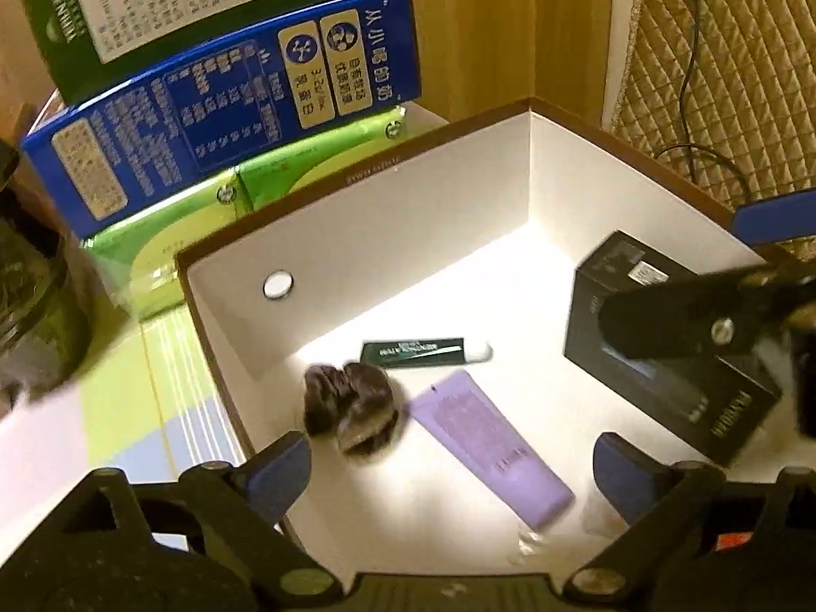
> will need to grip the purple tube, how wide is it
roughly 0.032 m
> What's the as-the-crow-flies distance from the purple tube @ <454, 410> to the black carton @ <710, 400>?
roughly 0.143 m
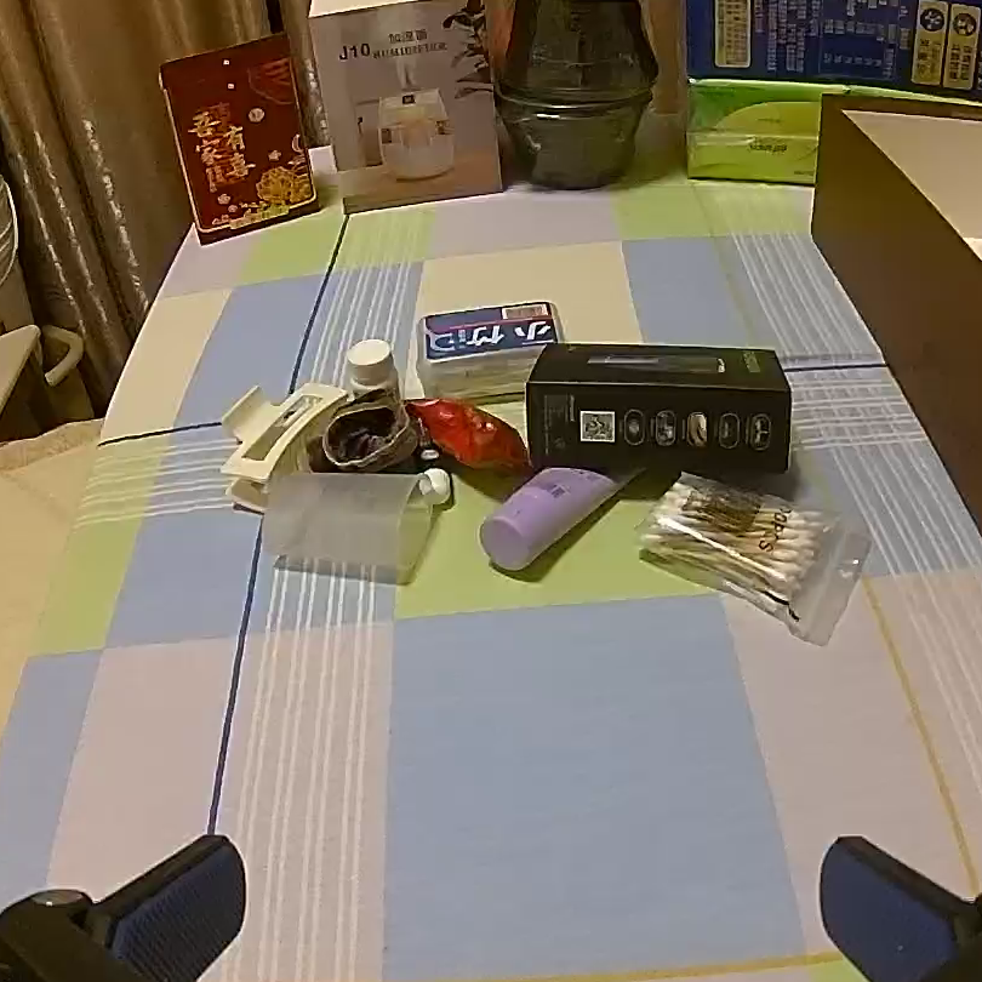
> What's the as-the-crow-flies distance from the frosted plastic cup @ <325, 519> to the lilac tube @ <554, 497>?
roughly 0.108 m
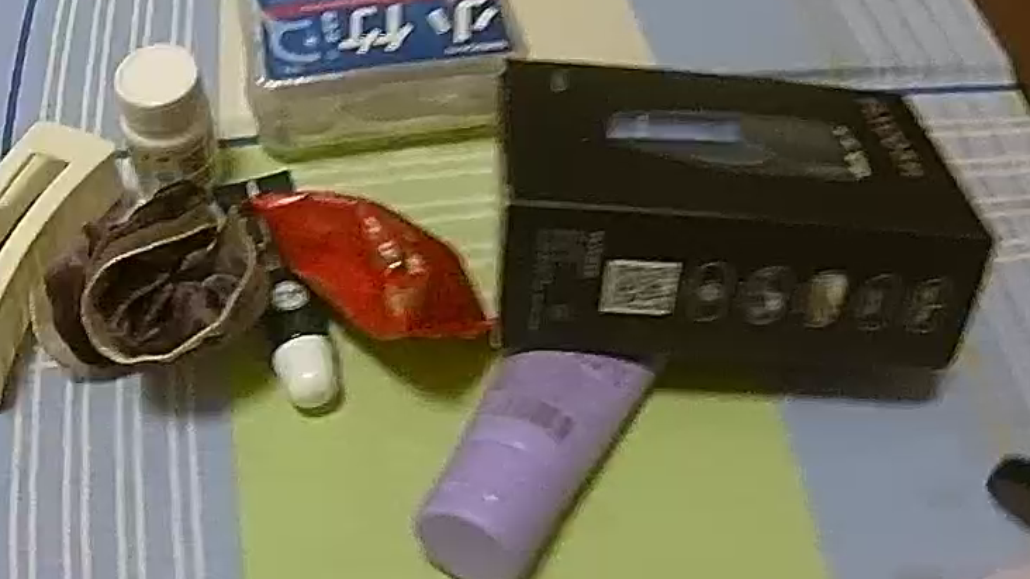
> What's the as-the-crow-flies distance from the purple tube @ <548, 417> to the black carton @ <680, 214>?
roughly 0.057 m
